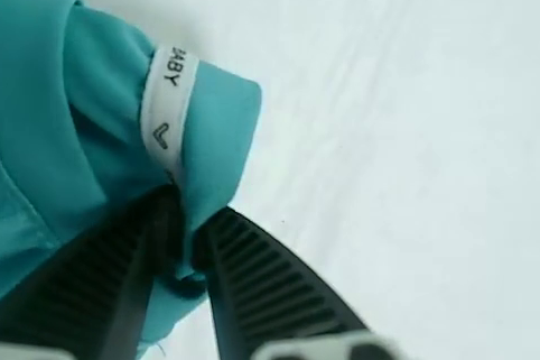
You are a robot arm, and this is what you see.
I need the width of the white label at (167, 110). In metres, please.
Approximately 0.011 metres
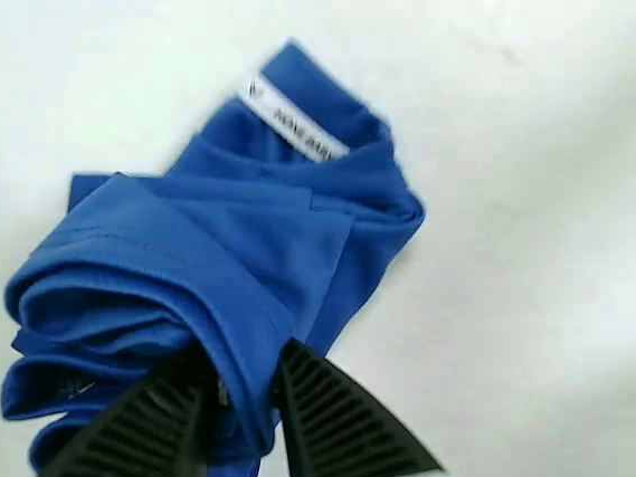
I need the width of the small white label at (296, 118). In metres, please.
Approximately 0.012 metres
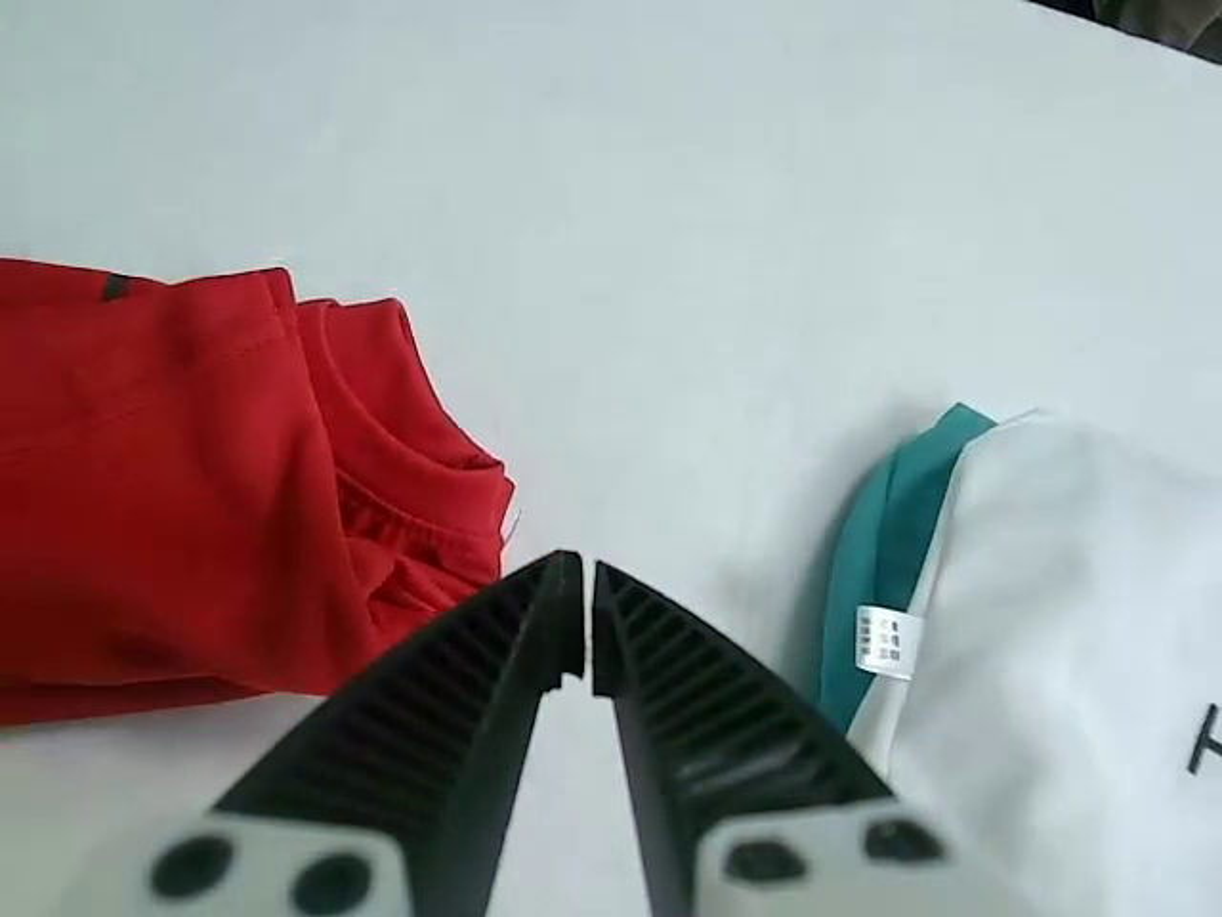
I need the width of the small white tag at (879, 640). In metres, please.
Approximately 0.014 metres
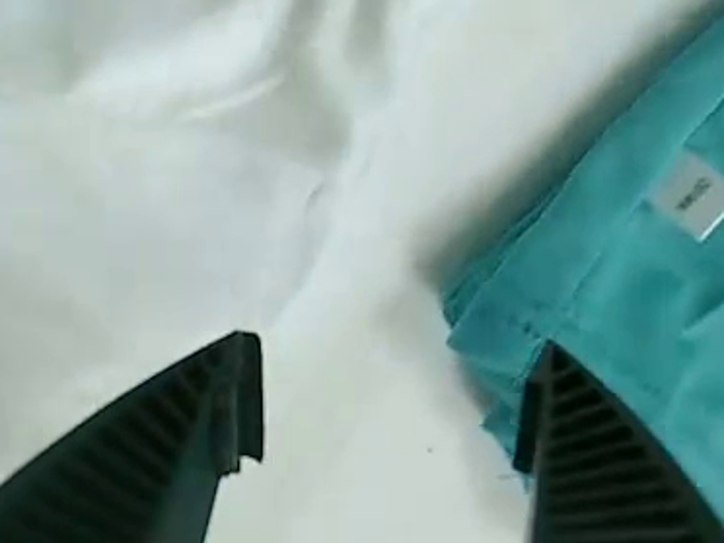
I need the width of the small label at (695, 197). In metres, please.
Approximately 0.015 metres
